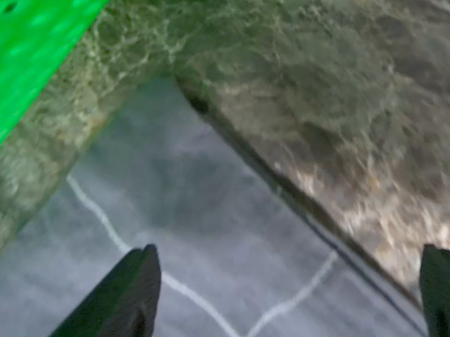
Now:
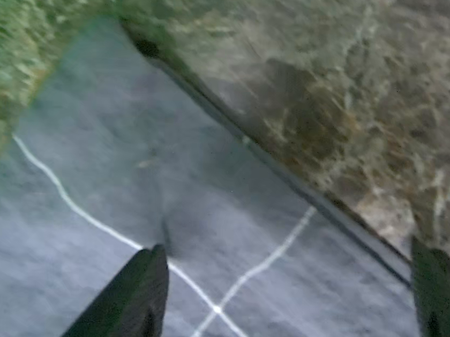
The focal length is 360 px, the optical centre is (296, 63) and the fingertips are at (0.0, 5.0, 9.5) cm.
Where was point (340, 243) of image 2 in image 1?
[358, 286]
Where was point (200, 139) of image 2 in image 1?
[240, 188]
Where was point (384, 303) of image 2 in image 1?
out of view
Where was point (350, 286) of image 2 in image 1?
[365, 324]
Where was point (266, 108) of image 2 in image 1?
[299, 164]
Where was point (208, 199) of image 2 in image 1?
[243, 242]
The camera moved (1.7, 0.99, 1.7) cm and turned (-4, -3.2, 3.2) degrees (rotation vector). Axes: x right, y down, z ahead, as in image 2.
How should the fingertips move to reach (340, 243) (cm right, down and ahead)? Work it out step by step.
Same point in image 1: (358, 286)
Lens distortion: small
With the camera's turn undone = (358, 286) rotated by (4, 3.2, -3.2) degrees = (387, 251)
Shift in x = 387 - 340 = 47 px
Pixels from centre = 387 - 296 = 91 px
Depth = (focal length * move right - pixels from centre * move ahead) / shift = (360 * 1.7 - 91 * 1.7) / 47 = (612 - 154.7) / 47 = 457.3 / 47 = 9.7 cm
Right of the camera ~ 1.2 cm
Down from the camera ~ 4.6 cm
From the fingertips = (right, down, depth) - fingertips = (1.2, 4.6, 9.7) - (0.0, 5.0, 9.5) = (1.2, -0.4, 0.2) cm
Between the fingers? yes
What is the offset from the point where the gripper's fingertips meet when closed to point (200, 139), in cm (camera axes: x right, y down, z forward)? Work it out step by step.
Same point in image 1: (240, 188)
Lens distortion: small
With the camera's turn undone = (240, 188) rotated by (4, 3.2, -3.2) degrees = (268, 162)
Shift in x = 268 - 200 = 68 px
Pixels from centre = 268 - 296 = -28 px
Depth = (focal length * move right - pixels from centre * move ahead) / shift = (360 * 1.7 - (-28) * 1.7) / 68 = (612 - (-47.6)) / 68 = 659.6 / 68 = 9.7 cm
Right of the camera ~ -2.6 cm
Down from the camera ~ 1.9 cm
From the fingertips = (right, down, depth) - fingertips = (-2.6, 1.9, 9.7) - (0.0, 5.0, 9.5) = (-2.6, -3.1, 0.2) cm
Between the fingers? no
